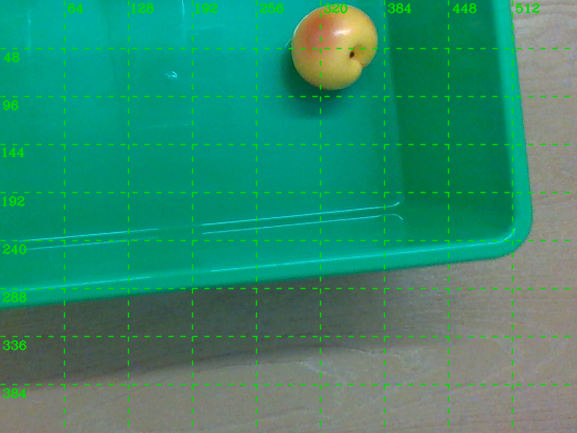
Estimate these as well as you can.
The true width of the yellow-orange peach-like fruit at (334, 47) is 2.4 inches.
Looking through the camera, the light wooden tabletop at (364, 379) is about 19.4 inches away.
